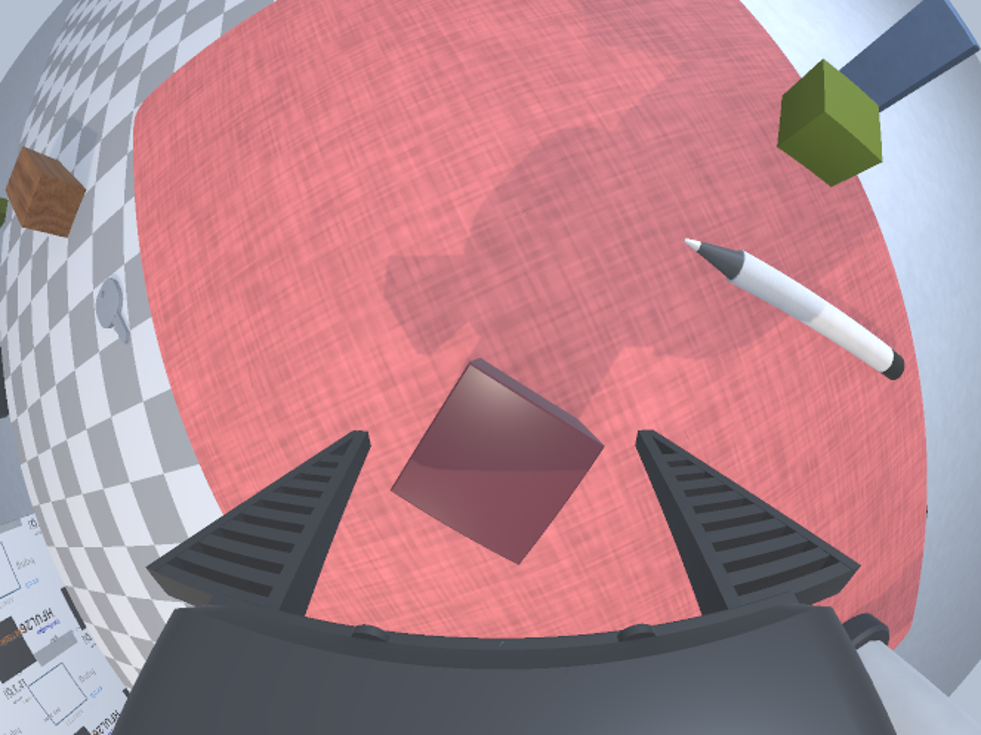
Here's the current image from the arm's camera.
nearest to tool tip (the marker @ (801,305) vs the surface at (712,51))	the marker @ (801,305)
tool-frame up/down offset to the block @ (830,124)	up: 11.1 centimeters
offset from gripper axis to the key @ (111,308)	left: 21.3 centimeters, then up: 3.2 centimeters
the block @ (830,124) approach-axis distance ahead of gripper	4.4 centimeters
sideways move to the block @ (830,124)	right: 13.6 centimeters
